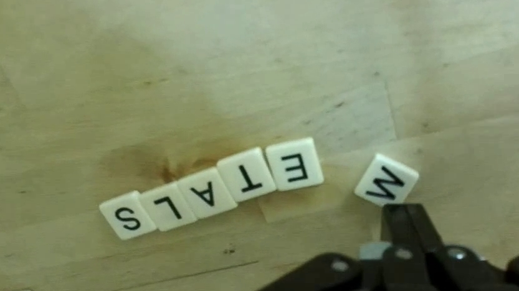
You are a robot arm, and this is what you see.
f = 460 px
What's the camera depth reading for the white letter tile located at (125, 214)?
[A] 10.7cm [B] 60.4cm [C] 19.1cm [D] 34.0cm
[C] 19.1cm
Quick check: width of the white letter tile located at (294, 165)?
1.9cm
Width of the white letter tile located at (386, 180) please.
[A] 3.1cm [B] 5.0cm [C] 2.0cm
[C] 2.0cm
